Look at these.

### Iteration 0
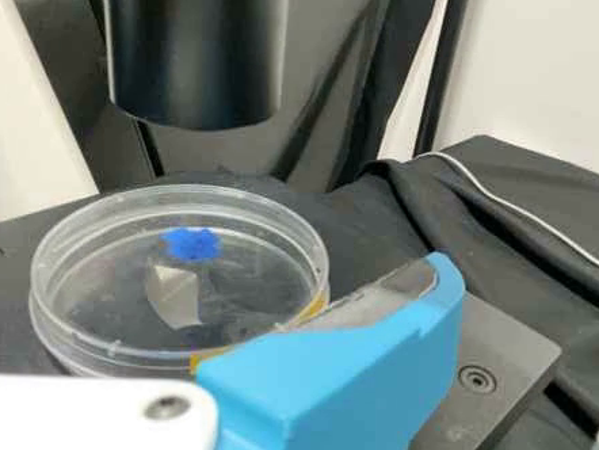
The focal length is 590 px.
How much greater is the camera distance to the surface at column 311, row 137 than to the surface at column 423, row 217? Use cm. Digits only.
36.5
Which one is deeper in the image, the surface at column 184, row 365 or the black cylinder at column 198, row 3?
surface at column 184, row 365
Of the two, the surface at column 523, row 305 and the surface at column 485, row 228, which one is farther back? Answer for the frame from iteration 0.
surface at column 485, row 228

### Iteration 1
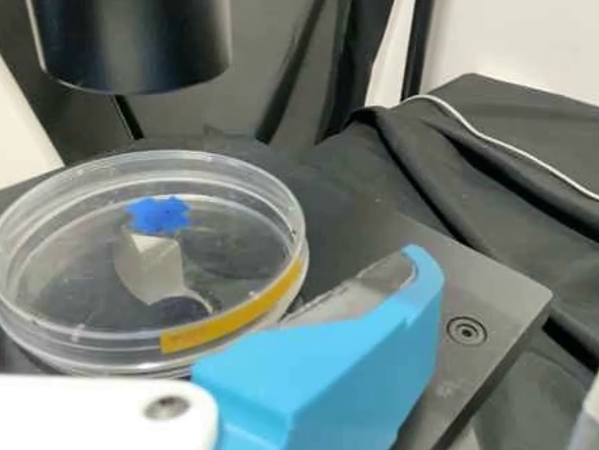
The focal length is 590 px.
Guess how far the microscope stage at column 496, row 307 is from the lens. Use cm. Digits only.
19.6
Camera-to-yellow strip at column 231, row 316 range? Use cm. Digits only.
16.8
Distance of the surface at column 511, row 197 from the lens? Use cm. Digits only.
58.5

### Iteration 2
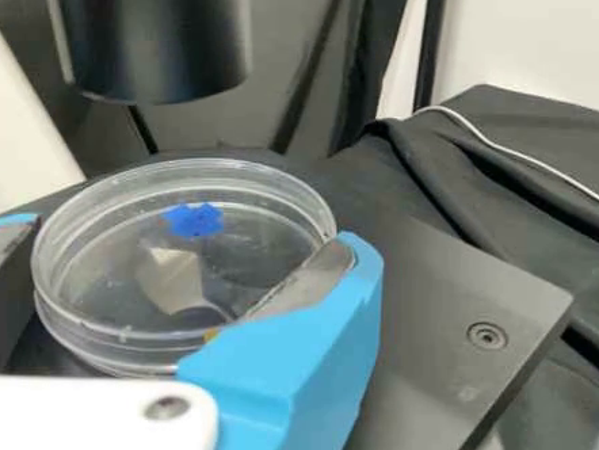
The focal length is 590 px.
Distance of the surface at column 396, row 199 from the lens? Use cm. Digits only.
60.9
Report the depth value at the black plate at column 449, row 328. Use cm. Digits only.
19.6
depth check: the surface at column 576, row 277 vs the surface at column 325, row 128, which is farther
surface at column 325, row 128
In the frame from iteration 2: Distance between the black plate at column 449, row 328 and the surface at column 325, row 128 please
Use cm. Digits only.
89.5

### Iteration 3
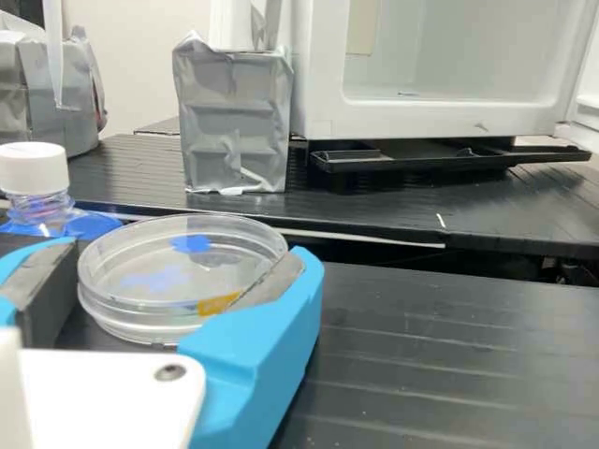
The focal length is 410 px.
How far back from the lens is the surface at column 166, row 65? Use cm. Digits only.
112.3
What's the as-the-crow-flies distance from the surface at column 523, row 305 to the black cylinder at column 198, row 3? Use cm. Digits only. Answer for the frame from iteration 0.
47.1
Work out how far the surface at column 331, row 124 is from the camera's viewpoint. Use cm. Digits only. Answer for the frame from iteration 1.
109.2
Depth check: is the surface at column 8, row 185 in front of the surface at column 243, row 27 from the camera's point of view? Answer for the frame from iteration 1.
yes
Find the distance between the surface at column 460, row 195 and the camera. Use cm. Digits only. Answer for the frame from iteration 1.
58.5
